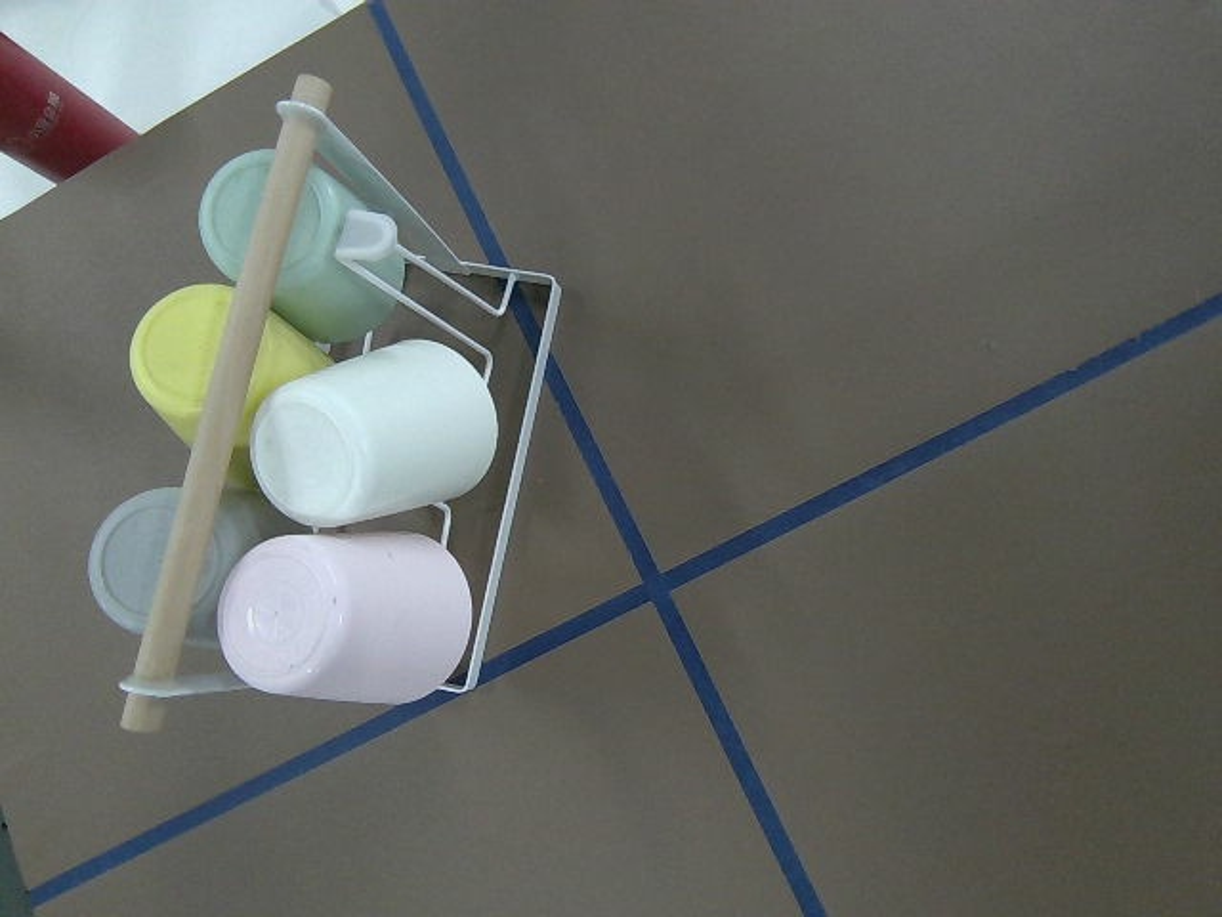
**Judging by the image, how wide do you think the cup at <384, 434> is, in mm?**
approx. 63 millimeters

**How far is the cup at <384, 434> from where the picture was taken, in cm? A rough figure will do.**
approx. 34 centimeters

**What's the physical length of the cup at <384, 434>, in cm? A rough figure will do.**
approx. 10 centimeters

